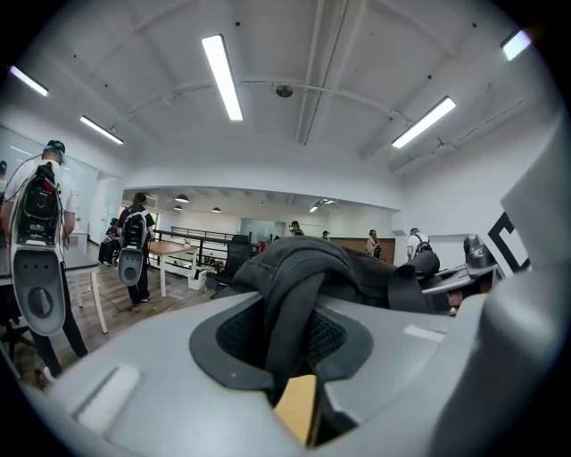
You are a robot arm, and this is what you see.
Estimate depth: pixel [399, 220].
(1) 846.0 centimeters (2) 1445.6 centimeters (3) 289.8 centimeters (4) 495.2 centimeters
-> 3
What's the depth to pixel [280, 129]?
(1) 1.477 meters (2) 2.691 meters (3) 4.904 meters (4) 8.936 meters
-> 2
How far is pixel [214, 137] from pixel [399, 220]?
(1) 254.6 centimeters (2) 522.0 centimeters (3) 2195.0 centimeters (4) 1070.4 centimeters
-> 2
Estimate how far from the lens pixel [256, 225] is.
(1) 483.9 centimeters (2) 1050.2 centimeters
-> 1
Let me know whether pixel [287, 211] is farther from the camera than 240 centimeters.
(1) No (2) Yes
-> 2
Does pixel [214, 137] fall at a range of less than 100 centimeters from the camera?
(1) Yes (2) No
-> 2
